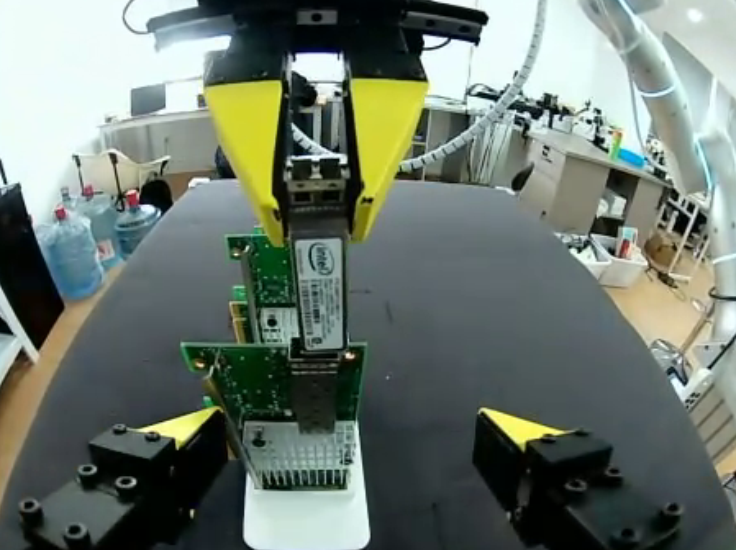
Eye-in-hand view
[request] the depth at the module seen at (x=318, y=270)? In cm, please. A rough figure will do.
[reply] Close to 10 cm.
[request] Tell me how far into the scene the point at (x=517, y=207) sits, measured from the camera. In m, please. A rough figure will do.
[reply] It's roughly 0.65 m from the lens.
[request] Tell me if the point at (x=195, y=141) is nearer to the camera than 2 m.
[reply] nope
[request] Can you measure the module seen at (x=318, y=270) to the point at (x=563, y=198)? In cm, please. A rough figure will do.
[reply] I get 207 cm.
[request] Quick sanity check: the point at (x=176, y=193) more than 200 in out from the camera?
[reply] nope
